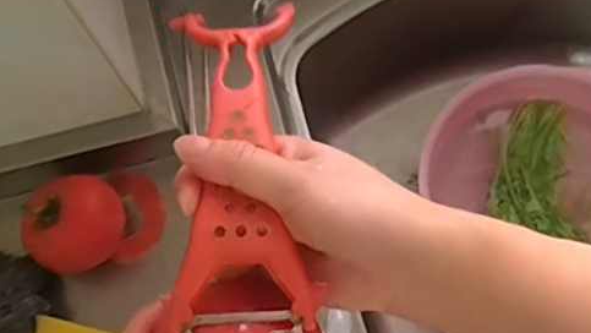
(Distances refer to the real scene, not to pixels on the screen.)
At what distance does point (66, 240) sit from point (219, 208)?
239mm

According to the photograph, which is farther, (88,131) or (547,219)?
(547,219)

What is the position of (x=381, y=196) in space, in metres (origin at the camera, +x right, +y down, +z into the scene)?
(0.035, 0.012, 0.277)

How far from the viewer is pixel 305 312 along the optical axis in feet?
0.935

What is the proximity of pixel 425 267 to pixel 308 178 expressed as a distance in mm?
58

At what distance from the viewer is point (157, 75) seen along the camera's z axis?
0.532m

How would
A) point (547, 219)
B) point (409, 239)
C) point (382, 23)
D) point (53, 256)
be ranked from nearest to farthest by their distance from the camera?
point (409, 239), point (53, 256), point (547, 219), point (382, 23)

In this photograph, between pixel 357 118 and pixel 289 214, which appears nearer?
pixel 289 214

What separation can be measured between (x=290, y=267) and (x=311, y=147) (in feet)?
0.173

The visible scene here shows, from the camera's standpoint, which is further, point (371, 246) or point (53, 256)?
point (53, 256)

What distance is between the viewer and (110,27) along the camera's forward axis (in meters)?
0.551

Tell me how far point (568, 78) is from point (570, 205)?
13.7 centimetres

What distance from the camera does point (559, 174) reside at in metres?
0.682

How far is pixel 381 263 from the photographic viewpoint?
10.84 inches

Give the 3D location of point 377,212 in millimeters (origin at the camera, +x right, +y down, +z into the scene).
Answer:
(33, 18, 272)

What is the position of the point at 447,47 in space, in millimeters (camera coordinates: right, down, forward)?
(171, -134, 762)

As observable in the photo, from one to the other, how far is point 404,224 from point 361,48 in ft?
1.759

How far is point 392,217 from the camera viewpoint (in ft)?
0.891

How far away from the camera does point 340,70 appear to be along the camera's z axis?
0.788 metres

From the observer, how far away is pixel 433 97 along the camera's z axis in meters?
0.767

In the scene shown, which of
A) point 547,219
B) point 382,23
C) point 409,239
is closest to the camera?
point 409,239

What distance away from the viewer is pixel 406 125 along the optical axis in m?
0.777

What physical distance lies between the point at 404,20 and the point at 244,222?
1.773ft
